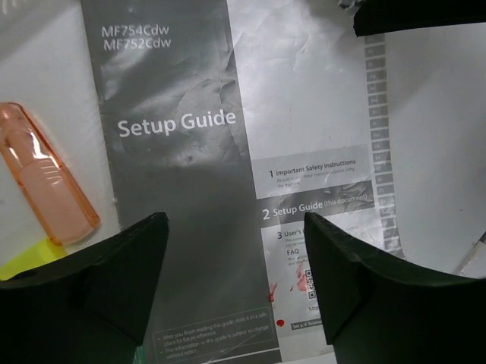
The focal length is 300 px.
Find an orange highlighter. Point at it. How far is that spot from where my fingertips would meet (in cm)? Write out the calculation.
Where the fingertips would meet: pixel (233, 218), depth ≈ 14.9 cm
Orange highlighter: pixel (45, 178), depth ≈ 16.2 cm
Ahead = object depth − fingertip depth = 16.2 − 14.9 = 1.3 cm
Right of the fingertips ≈ -10.4 cm
Down from the fingertips ≈ -2.0 cm
Distance = √(ahead² + right² + down²) = √(1.3² + (-10.4)² + (-2.0)²) = 10.7 cm
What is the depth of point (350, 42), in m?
0.19
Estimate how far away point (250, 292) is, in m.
0.19
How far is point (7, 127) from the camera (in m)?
0.16
